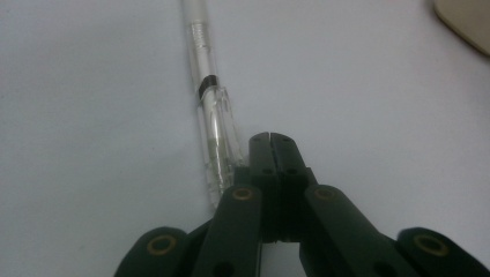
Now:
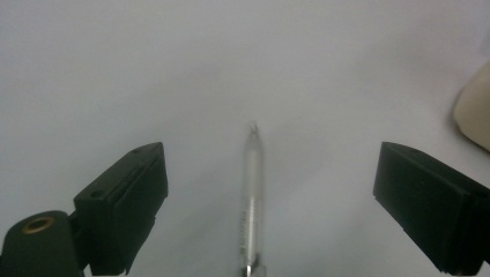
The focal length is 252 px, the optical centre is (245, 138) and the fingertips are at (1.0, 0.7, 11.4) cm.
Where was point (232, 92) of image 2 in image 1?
out of view
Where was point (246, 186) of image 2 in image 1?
[188, 12]
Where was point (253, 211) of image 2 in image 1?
[202, 36]
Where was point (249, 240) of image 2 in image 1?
[199, 66]
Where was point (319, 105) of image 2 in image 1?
out of view
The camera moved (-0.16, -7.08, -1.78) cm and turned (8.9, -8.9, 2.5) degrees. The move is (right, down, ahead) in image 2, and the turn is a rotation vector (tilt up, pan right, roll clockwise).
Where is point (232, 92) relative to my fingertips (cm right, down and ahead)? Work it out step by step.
In image 1: out of view, so can't triangulate
Depth by eye ≈ 19.4 cm
Right of the camera = (x - centre x) × depth / focal length = (232 - 245) × 19.4 / 252 = -1.0 cm
Down from the camera = (y - centre y) × depth / focal length = (92 - 138) × 19.4 / 252 = -3.5 cm
From the fingertips = (right, down, depth) - fingertips = (-1.0, -3.5, 19.4) - (1.0, 0.7, 11.4) = (-2.0, -4.2, 8.0) cm
Between the fingers? no
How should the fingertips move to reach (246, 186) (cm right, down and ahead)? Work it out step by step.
In image 1: (188, 12)
Lens distortion: small
Corrected for the turn = (188, 12) rotated by (-8.9, 8.9, -2.5) degrees = (226, 62)
Parallax in y = 62 - 186 = -124 px
Pixels from centre = 62 - 138 = -76 px
Depth = (focal length × move down - pixels from centre × move ahead) / parallax = (252 × (-7.08) - (-76) × (-1.78)) / (-124) = (-1784.16 - 135.28) / (-124) = -1919.44 / (-124) = 15.5 cm
Right of the camera = (x - centre x) × depth / focal length = (246 - 245) × 15.5 / 252 = 0.1 cm
Down from the camera = (y - centre y) × depth / focal length = (186 - 138) × 15.5 / 252 = 3.0 cm
From the fingertips = (right, down, depth) - fingertips = (0.1, 3.0, 15.5) - (1.0, 0.7, 11.4) = (-0.9, 2.3, 4.1) cm
Between the fingers? no
